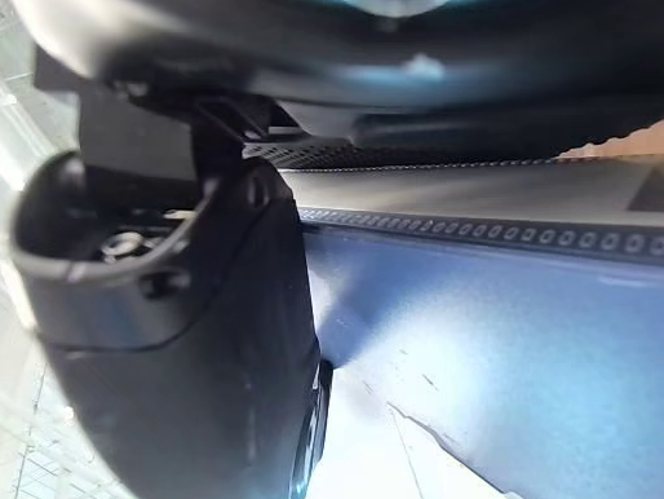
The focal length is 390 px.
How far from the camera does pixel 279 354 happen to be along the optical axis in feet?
0.274

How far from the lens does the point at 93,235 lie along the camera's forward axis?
64 mm

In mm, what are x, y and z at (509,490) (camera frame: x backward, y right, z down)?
(-81, 39, 54)

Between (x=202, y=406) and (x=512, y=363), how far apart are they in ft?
0.179

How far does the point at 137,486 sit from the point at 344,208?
68 mm

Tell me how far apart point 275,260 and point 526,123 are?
0.163 ft

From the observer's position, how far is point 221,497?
0.269 feet

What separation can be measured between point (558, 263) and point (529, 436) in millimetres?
39

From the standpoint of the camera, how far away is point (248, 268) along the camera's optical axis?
69 mm

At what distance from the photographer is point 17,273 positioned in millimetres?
56

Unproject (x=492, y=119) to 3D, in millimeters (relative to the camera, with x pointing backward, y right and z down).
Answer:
(-58, 25, -20)

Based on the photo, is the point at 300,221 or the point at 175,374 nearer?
the point at 175,374

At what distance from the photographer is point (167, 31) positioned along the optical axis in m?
0.051

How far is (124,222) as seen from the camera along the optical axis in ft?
0.211

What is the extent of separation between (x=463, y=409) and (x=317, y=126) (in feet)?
0.201

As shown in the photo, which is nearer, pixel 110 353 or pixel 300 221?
pixel 110 353

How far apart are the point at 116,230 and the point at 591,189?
2.82 inches

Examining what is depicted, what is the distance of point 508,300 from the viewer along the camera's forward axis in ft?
0.173

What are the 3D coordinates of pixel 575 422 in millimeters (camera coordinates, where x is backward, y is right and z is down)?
(-56, 38, 27)

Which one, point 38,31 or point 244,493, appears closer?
point 38,31

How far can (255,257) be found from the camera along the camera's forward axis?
0.230 ft
